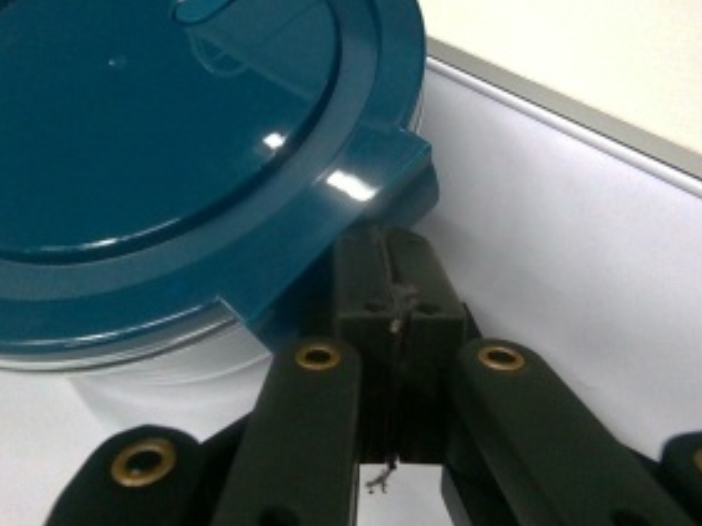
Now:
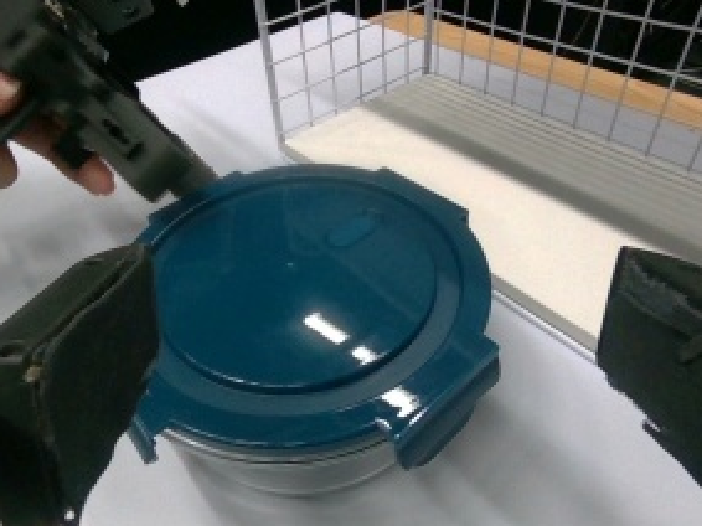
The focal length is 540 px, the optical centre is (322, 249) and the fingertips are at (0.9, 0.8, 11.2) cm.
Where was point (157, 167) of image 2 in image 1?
out of view
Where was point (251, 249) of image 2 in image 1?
[63, 49]
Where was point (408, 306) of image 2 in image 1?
[299, 83]
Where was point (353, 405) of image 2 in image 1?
[205, 260]
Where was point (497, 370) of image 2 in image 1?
[435, 183]
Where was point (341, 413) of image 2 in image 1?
[177, 278]
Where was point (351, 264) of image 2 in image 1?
[210, 42]
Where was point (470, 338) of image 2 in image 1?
[392, 120]
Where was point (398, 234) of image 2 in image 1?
out of view
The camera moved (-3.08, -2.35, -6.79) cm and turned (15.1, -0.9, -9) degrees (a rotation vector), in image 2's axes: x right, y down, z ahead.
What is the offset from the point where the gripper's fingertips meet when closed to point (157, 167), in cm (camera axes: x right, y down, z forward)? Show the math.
Match in image 1: out of view, so can't triangulate
Depth by eye ≈ 21.0 cm
Right of the camera = (x − centre x) × depth ÷ focal length = (157 − 322) × 21.0 ÷ 540 = -6.4 cm
Down from the camera = (y − centre y) × depth ÷ focal length = (167 − 249) × 21.0 ÷ 540 = -3.2 cm
From the fingertips = (right, down, depth) − fingertips = (-6.4, -3.2, 21.0) − (0.9, 0.8, 11.2) = (-7.3, -4.0, 9.8) cm
If I closed now, would that point be between the fingertips? no
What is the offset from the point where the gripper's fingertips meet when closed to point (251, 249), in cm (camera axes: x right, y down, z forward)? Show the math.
Match in image 1: (63, 49)
Lens distortion: small
Corrected for the turn = (63, 49) rotated by (-15.1, 0.9, 9) degrees = (111, 166)
Shift in x = 111 − 251 = -140 px
Pixels from centre = 111 − 322 = -211 px
Depth = (focal length × move right − pixels from centre × move ahead) ÷ shift = (540 × (-3.08) − (-211) × (-6.79)) ÷ (-140) = (-1663.2 − 1432.69) ÷ (-140) = -3095.89 ÷ (-140) = 22.1 cm
Right of the camera = (x − centre x) × depth ÷ focal length = (251 − 322) × 22.1 ÷ 540 = -2.9 cm
Down from the camera = (y − centre y) × depth ÷ focal length = (249 − 249) × 22.1 ÷ 540 = 0.0 cm
From the fingertips = (right, down, depth) − fingertips = (-2.9, 0.0, 22.1) − (0.9, 0.8, 11.2) = (-3.8, -0.8, 10.9) cm
If I closed now, would that point be between the fingertips? no
